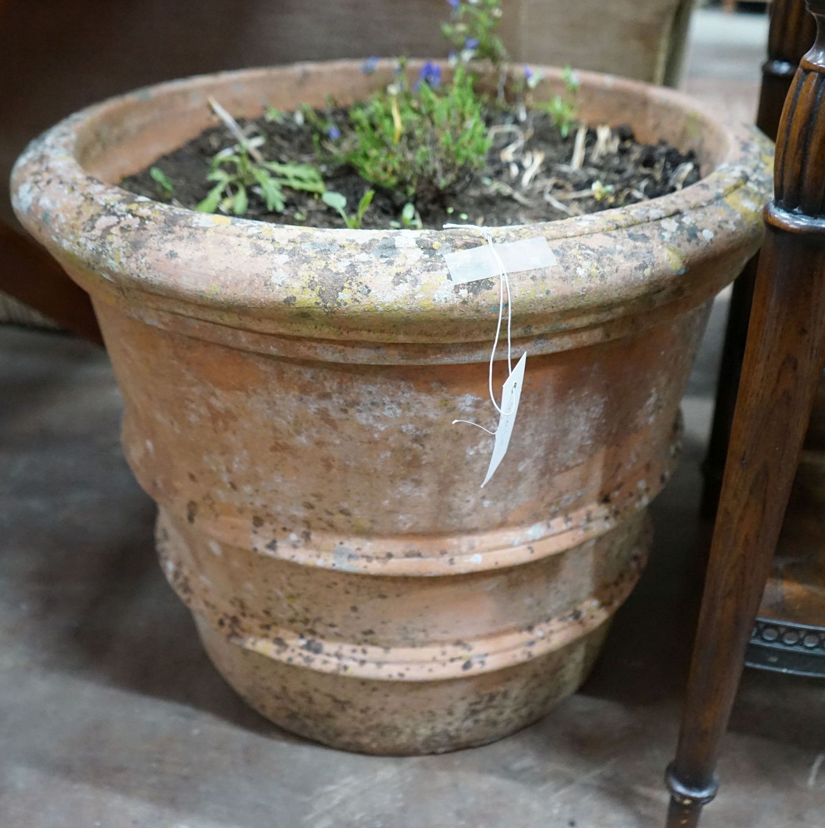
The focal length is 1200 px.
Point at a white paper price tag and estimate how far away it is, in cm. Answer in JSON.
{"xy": [506, 415], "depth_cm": 72.1}
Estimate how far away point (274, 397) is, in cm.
73.5
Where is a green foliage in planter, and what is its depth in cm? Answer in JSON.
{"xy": [419, 134], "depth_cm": 90.5}
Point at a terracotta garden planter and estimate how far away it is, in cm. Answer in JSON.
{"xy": [372, 404], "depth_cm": 72.4}
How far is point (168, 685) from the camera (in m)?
0.989
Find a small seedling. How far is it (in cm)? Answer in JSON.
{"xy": [256, 178], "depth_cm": 90.4}
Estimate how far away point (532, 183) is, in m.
0.910
